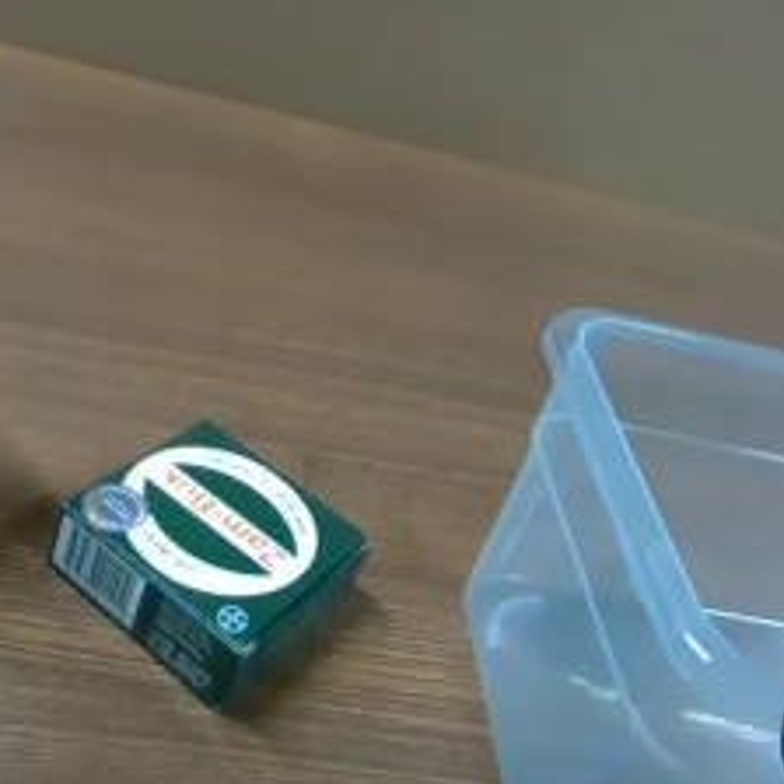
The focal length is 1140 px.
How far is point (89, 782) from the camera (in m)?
0.263
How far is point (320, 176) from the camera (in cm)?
56.4
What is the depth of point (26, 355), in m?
0.387
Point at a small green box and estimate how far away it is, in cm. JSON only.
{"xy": [204, 554], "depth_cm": 29.7}
